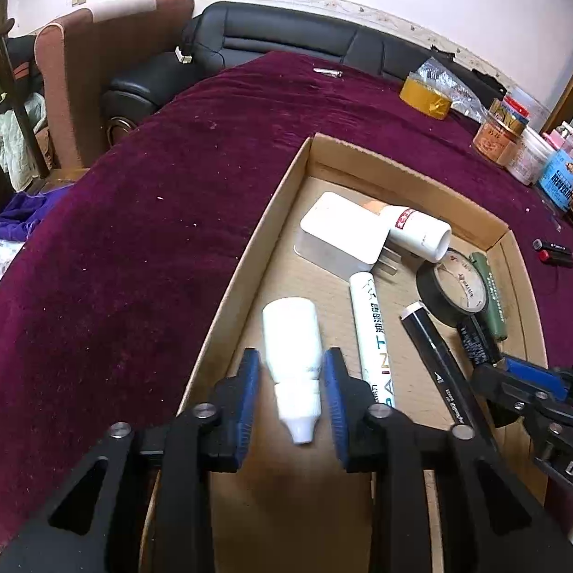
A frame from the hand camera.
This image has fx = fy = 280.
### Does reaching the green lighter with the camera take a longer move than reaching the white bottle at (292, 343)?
yes

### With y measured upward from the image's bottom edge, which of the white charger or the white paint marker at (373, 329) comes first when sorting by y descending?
the white charger

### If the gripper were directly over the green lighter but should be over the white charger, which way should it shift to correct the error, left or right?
left

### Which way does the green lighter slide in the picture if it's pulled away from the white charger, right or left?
right

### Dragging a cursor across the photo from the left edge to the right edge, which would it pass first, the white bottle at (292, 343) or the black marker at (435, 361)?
the white bottle

